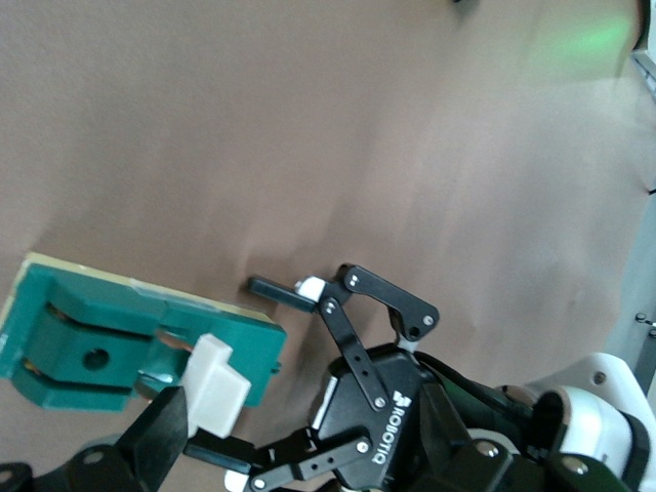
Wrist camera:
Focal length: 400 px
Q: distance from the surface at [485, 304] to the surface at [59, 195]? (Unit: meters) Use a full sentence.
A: Between the surface at [485, 304] and the surface at [59, 195], the distance is 0.336 metres.
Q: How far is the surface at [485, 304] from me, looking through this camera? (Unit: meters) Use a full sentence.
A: The surface at [485, 304] sits 0.367 metres from the camera.
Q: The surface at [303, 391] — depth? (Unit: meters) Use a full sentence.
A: Looking through the camera, the surface at [303, 391] is about 0.262 metres away.
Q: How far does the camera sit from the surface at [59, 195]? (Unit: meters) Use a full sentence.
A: The distance between the lens and the surface at [59, 195] is 0.164 metres.
